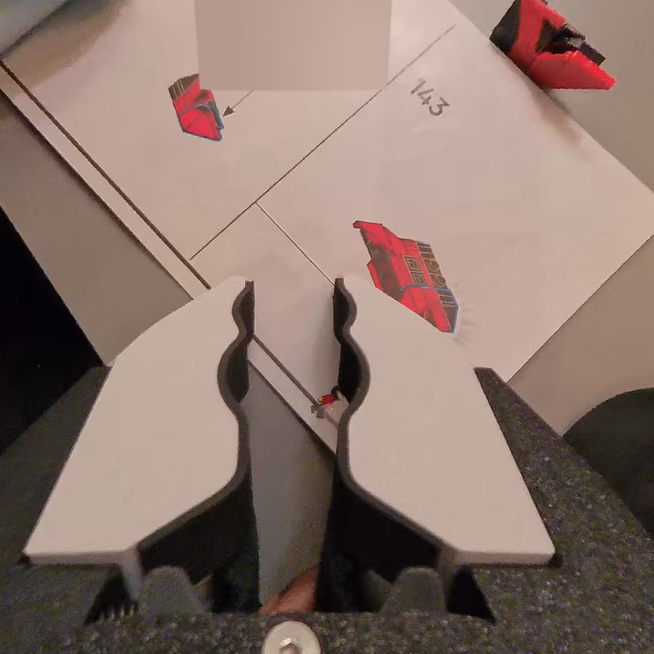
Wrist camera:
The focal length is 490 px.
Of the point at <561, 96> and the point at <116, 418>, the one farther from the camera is the point at <561, 96>.
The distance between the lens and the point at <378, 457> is 3.1 inches.
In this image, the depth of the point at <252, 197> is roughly 5.9 inches.
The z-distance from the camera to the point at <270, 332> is 5.7 inches.
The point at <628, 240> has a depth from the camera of 6.2 inches.
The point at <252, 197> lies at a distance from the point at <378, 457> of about 3.9 inches.
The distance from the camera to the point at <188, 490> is 2.8 inches.
